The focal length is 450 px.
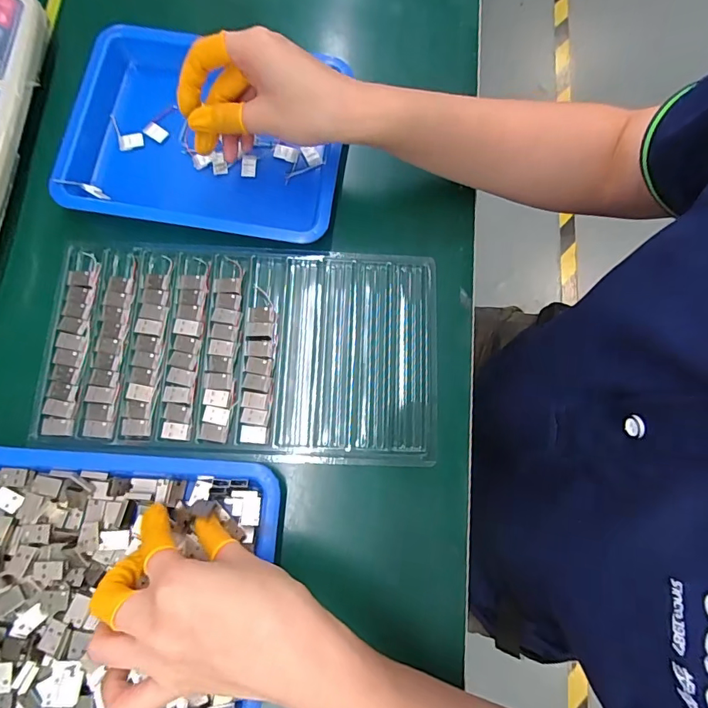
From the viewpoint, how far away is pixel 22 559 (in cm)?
29.4

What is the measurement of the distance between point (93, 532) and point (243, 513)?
9.9cm

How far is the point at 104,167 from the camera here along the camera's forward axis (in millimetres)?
373

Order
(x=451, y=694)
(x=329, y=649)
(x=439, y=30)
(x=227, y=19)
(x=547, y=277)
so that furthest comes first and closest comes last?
(x=547, y=277) → (x=227, y=19) → (x=439, y=30) → (x=451, y=694) → (x=329, y=649)

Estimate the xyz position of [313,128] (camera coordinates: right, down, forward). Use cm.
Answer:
(-2.7, -15.1, 30.3)

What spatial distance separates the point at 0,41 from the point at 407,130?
0.330 m

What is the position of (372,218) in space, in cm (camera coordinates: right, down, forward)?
(1.7, -12.4, 41.3)

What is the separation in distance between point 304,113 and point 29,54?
26.1 centimetres

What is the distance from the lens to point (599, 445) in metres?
0.227

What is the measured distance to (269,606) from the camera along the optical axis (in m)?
0.233

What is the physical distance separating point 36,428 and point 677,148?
45.9 centimetres

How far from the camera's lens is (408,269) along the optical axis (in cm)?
36.4

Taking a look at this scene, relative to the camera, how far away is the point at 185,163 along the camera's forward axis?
38.1cm

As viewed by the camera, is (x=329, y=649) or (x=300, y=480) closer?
(x=329, y=649)

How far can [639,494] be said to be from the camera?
199mm

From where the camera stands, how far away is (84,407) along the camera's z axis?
33.0 centimetres

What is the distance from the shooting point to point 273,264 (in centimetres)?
36.0

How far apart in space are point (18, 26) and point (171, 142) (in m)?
0.144

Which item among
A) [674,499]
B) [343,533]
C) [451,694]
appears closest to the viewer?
[674,499]

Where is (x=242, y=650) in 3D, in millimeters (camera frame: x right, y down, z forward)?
(-55, 147, 224)

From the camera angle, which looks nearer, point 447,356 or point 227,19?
point 447,356

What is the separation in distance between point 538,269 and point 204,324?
102.6cm

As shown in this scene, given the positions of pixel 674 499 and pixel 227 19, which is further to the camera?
pixel 227 19
